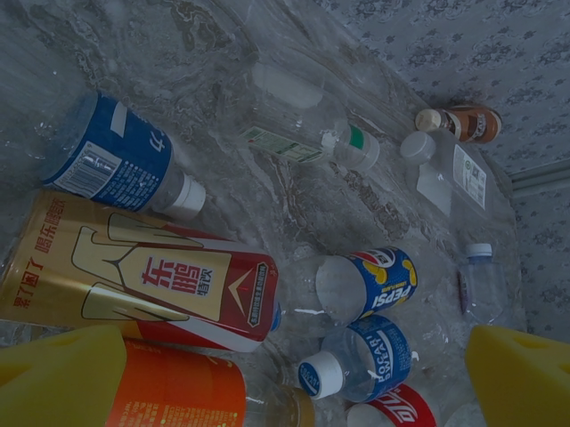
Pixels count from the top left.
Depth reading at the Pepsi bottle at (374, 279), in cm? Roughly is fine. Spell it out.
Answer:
Twenty-nine centimetres.
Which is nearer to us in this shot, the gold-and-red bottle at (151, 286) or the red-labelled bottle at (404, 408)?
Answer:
The gold-and-red bottle.
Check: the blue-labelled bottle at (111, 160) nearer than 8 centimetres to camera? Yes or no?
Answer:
No.
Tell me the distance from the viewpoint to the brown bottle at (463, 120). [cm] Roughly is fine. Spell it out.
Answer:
Fifty-one centimetres.
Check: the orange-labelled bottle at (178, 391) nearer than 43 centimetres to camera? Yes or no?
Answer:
Yes.
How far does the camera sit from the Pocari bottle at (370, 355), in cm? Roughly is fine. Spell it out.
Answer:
Twenty-seven centimetres.
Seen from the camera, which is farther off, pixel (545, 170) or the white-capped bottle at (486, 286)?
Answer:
Pixel (545, 170).
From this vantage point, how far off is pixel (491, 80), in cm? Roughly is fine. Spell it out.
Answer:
Fifty-two centimetres.
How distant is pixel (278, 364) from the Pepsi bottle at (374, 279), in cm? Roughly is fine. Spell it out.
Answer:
Ten centimetres.
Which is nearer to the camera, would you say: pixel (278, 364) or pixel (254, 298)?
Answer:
Pixel (254, 298).
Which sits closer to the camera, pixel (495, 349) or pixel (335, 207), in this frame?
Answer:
Pixel (495, 349).
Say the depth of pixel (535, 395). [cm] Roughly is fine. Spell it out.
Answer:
Seven centimetres.
